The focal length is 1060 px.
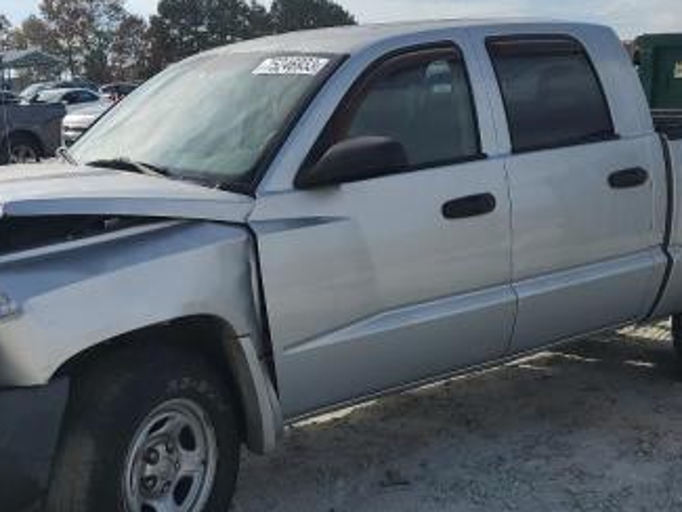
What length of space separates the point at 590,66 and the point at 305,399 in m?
2.23

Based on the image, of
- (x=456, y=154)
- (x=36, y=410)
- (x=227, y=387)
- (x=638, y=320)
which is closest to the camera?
(x=36, y=410)

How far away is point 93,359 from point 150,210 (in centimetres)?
53

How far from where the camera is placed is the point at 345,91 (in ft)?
13.3

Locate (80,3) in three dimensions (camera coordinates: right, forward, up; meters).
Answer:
(-18.45, 74.83, 17.90)

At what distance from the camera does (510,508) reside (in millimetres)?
4243

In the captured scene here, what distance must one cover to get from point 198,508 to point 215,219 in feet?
3.31

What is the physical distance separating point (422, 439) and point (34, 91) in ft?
105

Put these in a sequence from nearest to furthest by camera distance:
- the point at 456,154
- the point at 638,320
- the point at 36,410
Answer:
the point at 36,410 → the point at 456,154 → the point at 638,320

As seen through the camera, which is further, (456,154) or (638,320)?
(638,320)

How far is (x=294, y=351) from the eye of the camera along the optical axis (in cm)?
382

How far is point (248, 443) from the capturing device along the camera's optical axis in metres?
3.81

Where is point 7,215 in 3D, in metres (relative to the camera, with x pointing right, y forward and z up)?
(-1.05, 3.28, 0.13)

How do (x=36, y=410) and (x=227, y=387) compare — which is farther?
(x=227, y=387)

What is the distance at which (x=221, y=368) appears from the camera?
12.3 ft

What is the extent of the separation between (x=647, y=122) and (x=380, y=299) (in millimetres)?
1891

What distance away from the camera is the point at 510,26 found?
188 inches

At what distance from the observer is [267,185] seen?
12.4 ft

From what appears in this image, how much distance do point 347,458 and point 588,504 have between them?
1093 mm

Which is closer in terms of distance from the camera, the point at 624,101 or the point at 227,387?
the point at 227,387

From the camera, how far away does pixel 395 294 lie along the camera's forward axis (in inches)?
161

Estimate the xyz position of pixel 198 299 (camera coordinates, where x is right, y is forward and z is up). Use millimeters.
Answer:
(-477, 3515, -144)

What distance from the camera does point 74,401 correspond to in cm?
329
